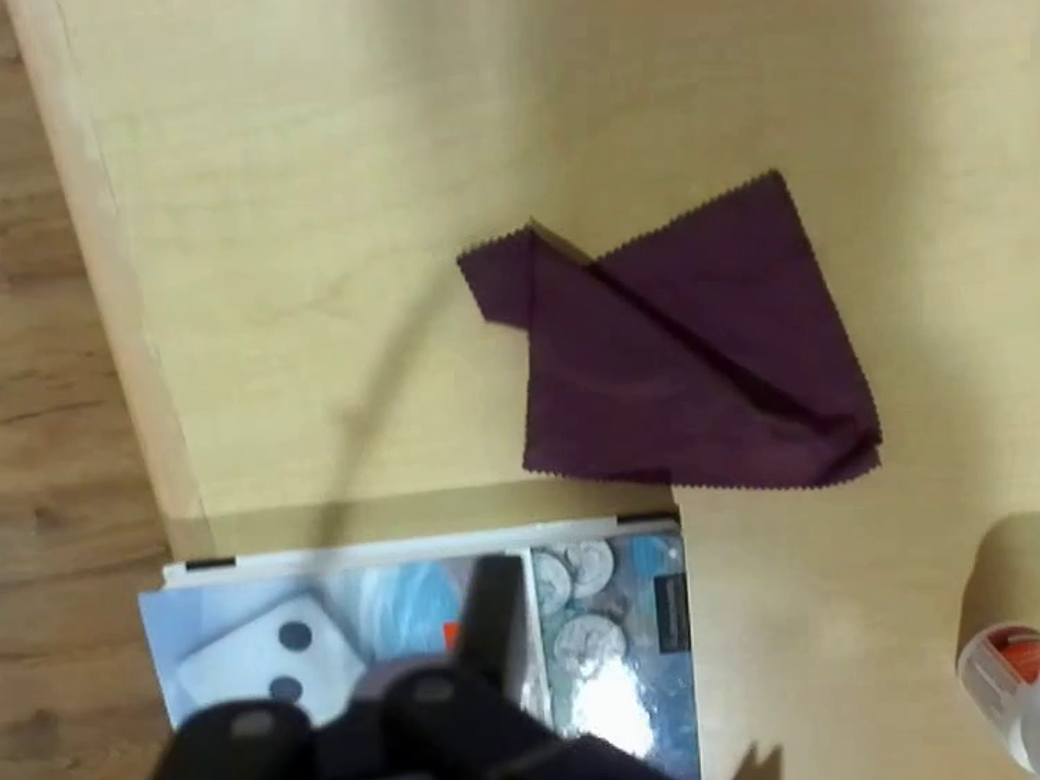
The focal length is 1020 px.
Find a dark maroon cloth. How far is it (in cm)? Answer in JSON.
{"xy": [698, 385], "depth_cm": 45.8}
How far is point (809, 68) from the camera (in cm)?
41.8
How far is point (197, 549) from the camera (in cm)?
46.5
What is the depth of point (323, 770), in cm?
11.0
